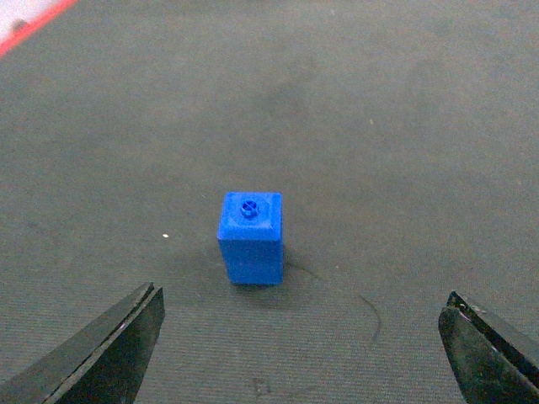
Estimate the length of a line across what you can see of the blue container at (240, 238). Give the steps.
Actual span ≈ 4.7 cm
Edge pixels: (217, 238), (282, 238)
Apparent span = 282 − 217 = 65 px
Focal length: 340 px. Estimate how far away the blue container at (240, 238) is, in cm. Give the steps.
Distance = focal length × actual span / apparent span = 340 × 4.7 / 65 = 24.6 cm
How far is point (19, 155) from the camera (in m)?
0.43
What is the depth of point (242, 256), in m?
0.26
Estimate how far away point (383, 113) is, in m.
0.47
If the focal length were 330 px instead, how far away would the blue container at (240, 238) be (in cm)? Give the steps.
Distance = focal length × actual span / apparent span = 330 × 4.7 / 65 = 23.9 cm
